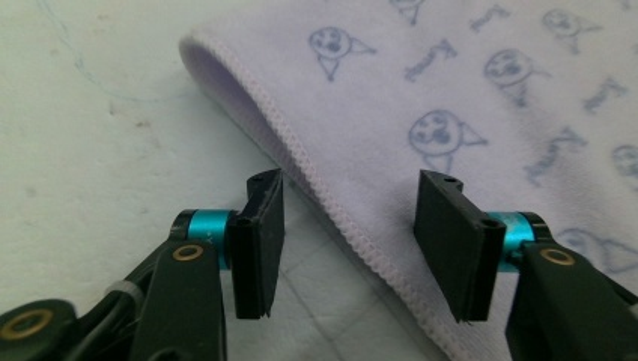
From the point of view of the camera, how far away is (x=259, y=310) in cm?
7.2

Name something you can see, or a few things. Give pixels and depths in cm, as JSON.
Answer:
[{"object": "white mat", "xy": [91, 151], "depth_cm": 11.8}]

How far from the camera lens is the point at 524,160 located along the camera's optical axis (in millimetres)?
112

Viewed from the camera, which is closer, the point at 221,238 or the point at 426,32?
the point at 221,238

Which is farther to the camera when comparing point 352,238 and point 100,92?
point 100,92

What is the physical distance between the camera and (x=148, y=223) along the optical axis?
10.7 centimetres

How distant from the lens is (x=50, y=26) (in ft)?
0.474

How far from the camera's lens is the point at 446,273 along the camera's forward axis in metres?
0.079

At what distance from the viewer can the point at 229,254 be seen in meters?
0.075

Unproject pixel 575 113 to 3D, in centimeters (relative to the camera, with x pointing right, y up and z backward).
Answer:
(10.2, 2.7, -12.9)

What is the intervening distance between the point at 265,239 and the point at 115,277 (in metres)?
0.059

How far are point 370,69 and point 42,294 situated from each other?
13.3 cm

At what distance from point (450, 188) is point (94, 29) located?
0.540 ft

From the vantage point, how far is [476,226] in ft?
0.222

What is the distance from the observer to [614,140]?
0.120 meters

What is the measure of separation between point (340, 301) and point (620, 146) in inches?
4.57

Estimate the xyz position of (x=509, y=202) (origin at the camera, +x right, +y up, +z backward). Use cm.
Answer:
(5.9, -0.7, -10.1)

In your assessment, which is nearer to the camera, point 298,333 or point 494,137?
point 298,333
